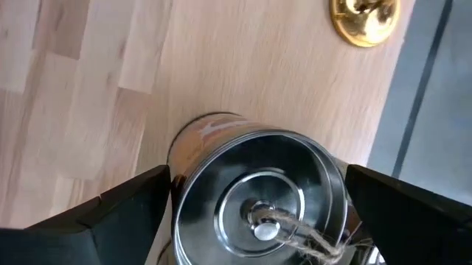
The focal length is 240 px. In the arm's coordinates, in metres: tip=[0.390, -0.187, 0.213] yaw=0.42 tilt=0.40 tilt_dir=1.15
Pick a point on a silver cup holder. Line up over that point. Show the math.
Silver cup holder: at (258, 194)
Spot straight below the gripper: (264, 174)
Offset right in the image ~ -0.006 m
Offset up in the image ~ -0.007 m
Image right, in the arm's axes = (cos(yaw), sin(yaw)) = (cos(0.42), sin(0.42)) = (0.913, 0.408)
Image up, in the arm's axes = (-sin(yaw), cos(yaw)) = (-0.408, 0.913)
Move = offset right * image right + offset up * image up = -0.006 * (0.913, 0.408) + (-0.007) * (-0.408, 0.913) = (-0.003, -0.009) m
New position = tip + move = (0.390, -0.187) + (-0.003, -0.009) = (0.387, -0.196) m
Length of the move = sqrt((-0.003)**2 + (-0.009)**2) = 0.009 m
Lined up to begin with (within 0.02 m)? 0.009 < 0.02, so yes
